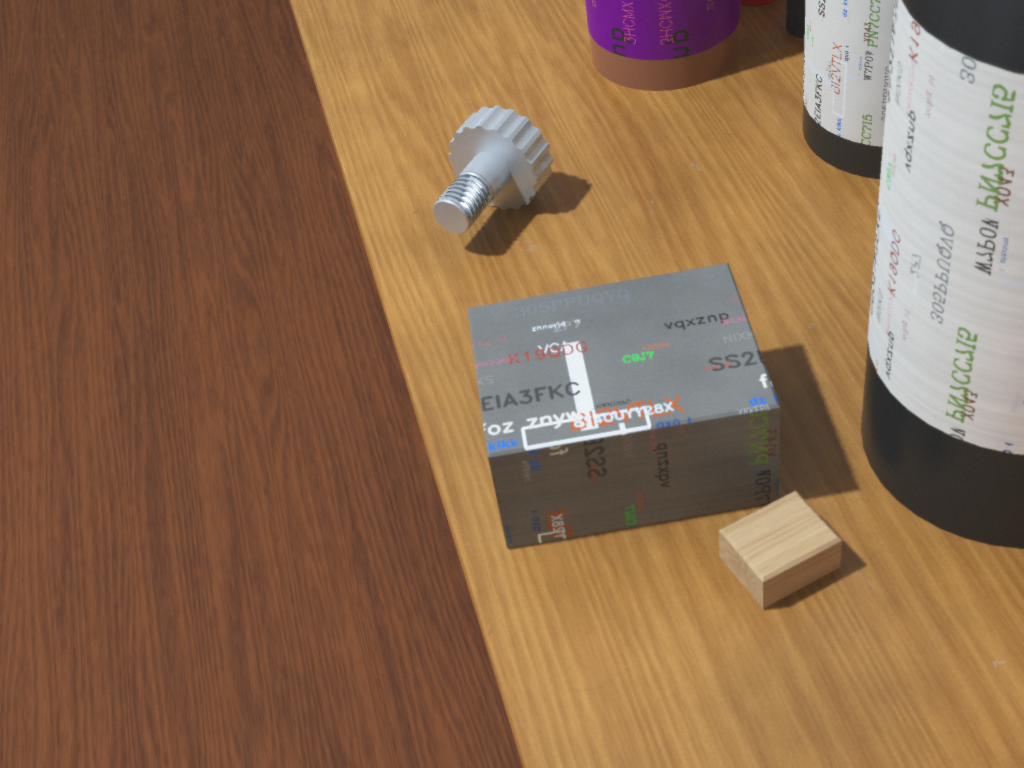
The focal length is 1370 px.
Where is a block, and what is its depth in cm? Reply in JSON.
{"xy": [780, 549], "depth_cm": 38.3}
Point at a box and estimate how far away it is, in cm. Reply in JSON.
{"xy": [624, 405], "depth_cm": 38.9}
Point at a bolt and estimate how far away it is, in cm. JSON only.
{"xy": [492, 167], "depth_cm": 50.7}
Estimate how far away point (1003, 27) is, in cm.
28.4
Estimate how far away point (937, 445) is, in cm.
37.7
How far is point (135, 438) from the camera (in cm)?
163.0
